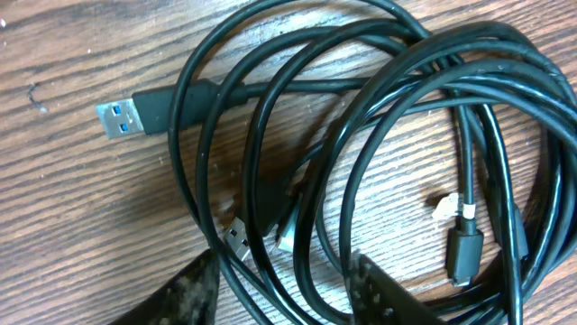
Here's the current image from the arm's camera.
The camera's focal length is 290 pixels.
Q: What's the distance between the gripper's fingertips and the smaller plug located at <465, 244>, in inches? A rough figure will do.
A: approx 3 in
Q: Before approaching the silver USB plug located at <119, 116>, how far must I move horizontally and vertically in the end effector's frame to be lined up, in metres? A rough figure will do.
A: In the tool frame, pointing the fingers straight at the silver USB plug located at <119, 116> calls for a shift of 0.06 m to the left and 0.04 m up.
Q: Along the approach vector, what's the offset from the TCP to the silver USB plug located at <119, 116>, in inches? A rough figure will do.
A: The silver USB plug located at <119, 116> is 1 in ahead.
